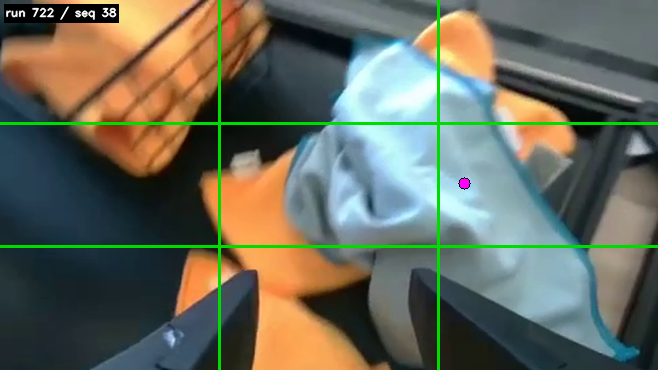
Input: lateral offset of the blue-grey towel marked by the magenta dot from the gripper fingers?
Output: right 3.3 inches
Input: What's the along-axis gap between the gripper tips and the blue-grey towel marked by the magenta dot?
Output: 6.0 inches
